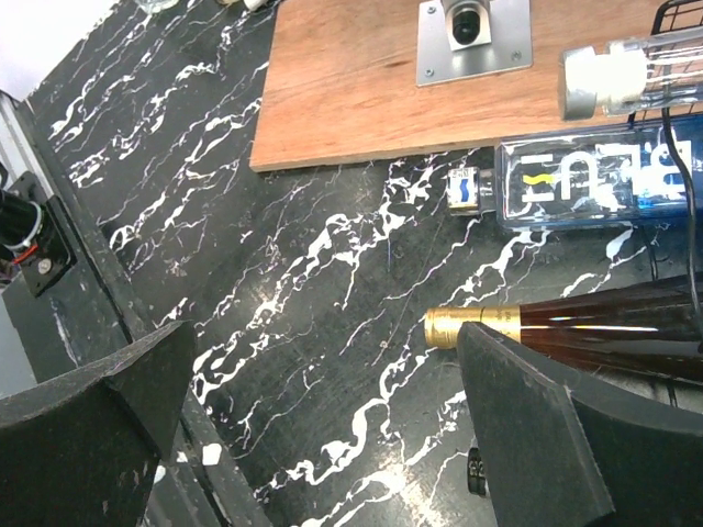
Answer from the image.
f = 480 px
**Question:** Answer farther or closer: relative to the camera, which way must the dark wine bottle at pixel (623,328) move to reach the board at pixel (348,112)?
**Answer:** Farther.

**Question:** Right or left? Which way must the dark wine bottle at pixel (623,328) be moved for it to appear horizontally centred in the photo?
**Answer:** Left.

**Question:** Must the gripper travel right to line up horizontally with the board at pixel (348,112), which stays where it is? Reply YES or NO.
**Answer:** YES.

